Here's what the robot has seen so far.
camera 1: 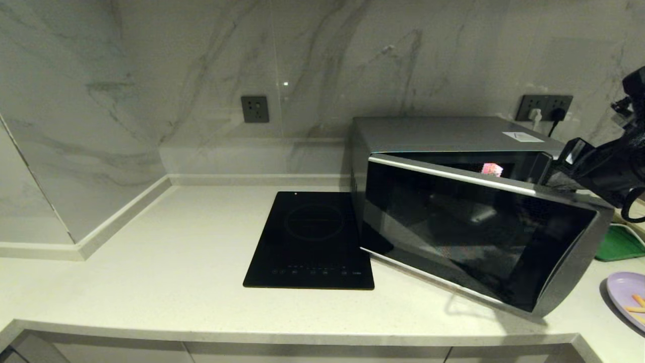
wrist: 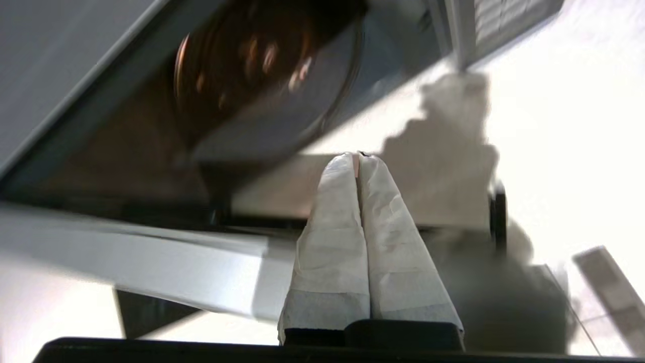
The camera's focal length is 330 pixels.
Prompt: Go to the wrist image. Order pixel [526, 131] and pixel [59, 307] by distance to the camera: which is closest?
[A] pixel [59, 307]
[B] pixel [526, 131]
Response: B

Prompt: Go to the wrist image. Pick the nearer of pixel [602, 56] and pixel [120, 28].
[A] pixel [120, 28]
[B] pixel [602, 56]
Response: A

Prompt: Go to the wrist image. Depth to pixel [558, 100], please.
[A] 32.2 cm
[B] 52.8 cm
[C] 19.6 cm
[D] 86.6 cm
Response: A

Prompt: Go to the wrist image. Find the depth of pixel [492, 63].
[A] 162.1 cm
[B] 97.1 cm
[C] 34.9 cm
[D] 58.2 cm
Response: C

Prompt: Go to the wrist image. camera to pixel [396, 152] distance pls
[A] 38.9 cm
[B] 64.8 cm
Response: A

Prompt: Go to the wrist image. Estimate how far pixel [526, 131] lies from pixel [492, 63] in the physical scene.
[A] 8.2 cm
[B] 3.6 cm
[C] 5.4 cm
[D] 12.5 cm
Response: A

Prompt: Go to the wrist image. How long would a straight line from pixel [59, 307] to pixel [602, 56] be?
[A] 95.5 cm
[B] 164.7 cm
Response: A

